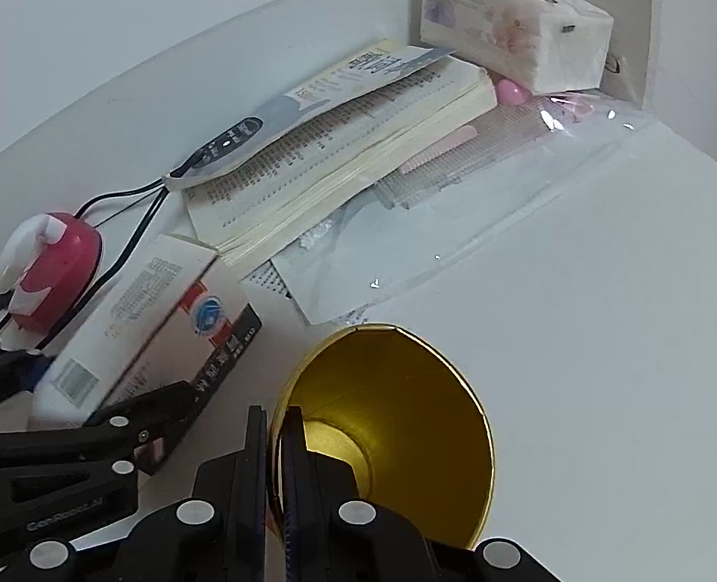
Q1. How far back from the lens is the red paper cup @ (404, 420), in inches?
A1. 6 in.

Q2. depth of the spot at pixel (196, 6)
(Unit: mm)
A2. 286 mm.

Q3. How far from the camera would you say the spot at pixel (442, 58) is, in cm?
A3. 28 cm.

